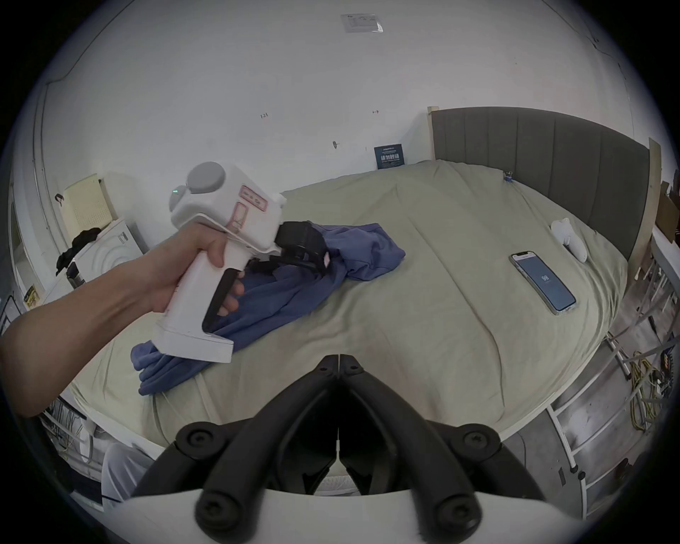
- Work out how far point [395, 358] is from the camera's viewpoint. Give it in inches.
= 8.4
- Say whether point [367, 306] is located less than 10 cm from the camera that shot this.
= no
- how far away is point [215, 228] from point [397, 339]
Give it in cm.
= 23.0
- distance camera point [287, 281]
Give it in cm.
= 31.3
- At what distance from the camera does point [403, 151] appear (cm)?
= 105.0
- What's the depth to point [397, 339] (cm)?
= 23.2
